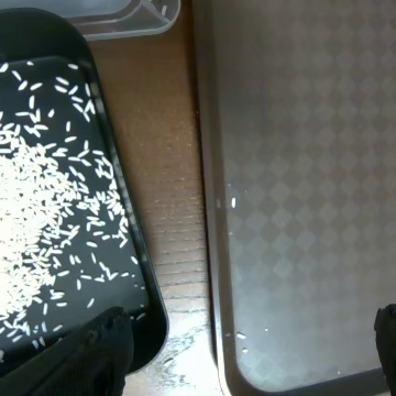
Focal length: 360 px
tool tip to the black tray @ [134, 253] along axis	11.3 centimeters
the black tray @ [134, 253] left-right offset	7.2 centimeters left
